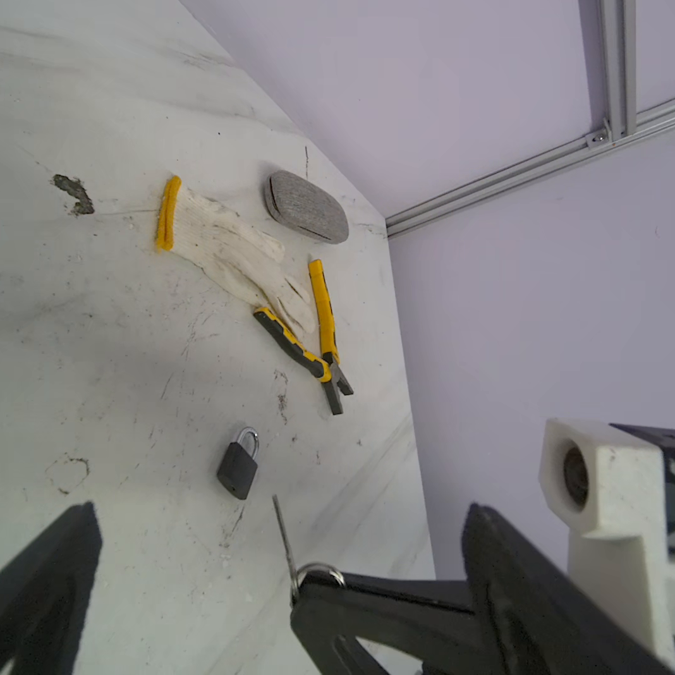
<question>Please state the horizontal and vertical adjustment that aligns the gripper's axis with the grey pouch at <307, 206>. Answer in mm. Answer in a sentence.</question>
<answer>The in-plane displacement from the gripper axis to the grey pouch at <307, 206> amounts to 30 mm right and 54 mm down.</answer>
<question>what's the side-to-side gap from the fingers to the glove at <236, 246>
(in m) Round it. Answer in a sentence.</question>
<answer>The lateral move that lines the hand up with the glove at <236, 246> is 0.04 m left.</answer>
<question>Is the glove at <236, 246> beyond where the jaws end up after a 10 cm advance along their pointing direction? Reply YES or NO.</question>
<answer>YES</answer>
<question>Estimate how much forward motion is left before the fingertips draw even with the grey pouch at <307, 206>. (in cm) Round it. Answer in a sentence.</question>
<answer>Moving straight along its axis, the tool tip reaches the level of the grey pouch at <307, 206> after 42 cm.</answer>
